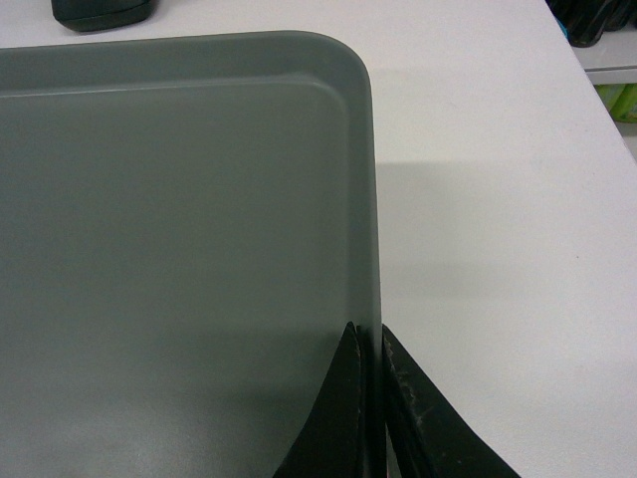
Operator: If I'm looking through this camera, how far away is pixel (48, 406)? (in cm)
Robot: 10.1 cm
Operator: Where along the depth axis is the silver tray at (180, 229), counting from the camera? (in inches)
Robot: 5.0 in
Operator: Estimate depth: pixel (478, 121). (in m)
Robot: 0.261 m
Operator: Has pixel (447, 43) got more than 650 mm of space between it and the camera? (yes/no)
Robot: no
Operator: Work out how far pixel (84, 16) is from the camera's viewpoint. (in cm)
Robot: 34.8 cm
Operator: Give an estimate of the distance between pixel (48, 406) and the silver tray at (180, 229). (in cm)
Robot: 5.9 cm
